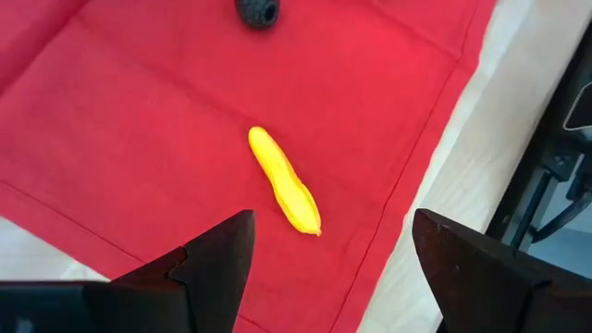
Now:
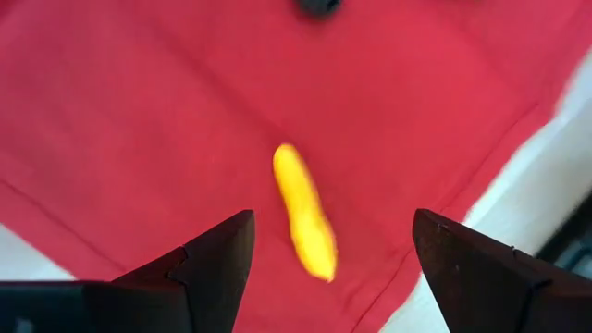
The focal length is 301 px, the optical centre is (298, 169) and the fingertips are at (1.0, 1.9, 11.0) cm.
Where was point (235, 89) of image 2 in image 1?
[206, 91]
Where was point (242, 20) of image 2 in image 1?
[202, 40]
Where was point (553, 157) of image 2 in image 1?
[490, 98]
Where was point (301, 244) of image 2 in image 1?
[286, 206]
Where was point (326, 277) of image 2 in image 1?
[316, 232]
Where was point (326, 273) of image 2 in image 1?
[314, 228]
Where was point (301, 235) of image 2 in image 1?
[284, 198]
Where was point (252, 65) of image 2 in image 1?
[216, 71]
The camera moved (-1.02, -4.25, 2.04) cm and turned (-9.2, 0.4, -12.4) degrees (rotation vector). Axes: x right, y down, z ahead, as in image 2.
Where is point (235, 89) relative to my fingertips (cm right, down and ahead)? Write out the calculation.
In image 1: (206, 91)
Lens distortion: small
Without the rotation = (206, 91) rotated by (9.2, -0.4, 12.4) degrees = (223, 17)
Disparity in y = 17 − 89 = -72 px
Pixels from centre = 17 − 169 = -152 px
Depth = (focal length × move down − pixels from centre × move ahead) ÷ disparity = (301 × (-4.25) − (-152) × 2.04) ÷ (-72) = (-1279.25 − (-310.08)) ÷ (-72) = -969.17 ÷ (-72) = 13.5 cm
Right of the camera = (x − centre x) × depth ÷ focal length = (235 − 298) × 13.5 ÷ 301 = -2.8 cm
Down from the camera = (y − centre y) × depth ÷ focal length = (89 − 169) × 13.5 ÷ 301 = -3.6 cm
Offset = (right, down, depth) − fingertips = (-2.8, -3.6, 13.5) − (1.0, 1.9, 11.0) = (-3.8, -5.5, 2.5) cm
Is that point where the fingertips would close? no
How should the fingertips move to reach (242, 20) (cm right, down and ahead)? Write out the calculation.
In image 1: (202, 40)
Lens distortion: small
Without the rotation = (202, 40) rotated by (9.2, -0.4, 12.4) degrees = (229, -42)
Disparity in y = -42 − 20 = -62 px
Pixels from centre = -42 − 169 = -211 px
Depth = (focal length × move down − pixels from centre × move ahead) ÷ disparity = (301 × (-4.25) − (-211) × 2.04) ÷ (-62) = (-1279.25 − (-430.44)) ÷ (-62) = -848.81 ÷ (-62) = 13.7 cm
Right of the camera = (x − centre x) × depth ÷ focal length = (242 − 298) × 13.7 ÷ 301 = -2.5 cm
Down from the camera = (y − centre y) × depth ÷ focal length = (20 − 169) × 13.7 ÷ 301 = -6.8 cm
Offset = (right, down, depth) − fingertips = (-2.5, -6.8, 13.7) − (1.0, 1.9, 11.0) = (-3.5, -8.7, 2.7) cm
Is that point where the fingertips would close? no
